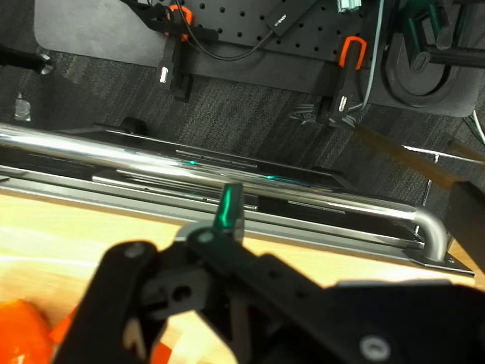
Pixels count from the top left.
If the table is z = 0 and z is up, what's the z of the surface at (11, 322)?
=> 4.4 cm
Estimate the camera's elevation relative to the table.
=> 37.7 cm
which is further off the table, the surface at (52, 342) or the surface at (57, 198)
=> the surface at (52, 342)
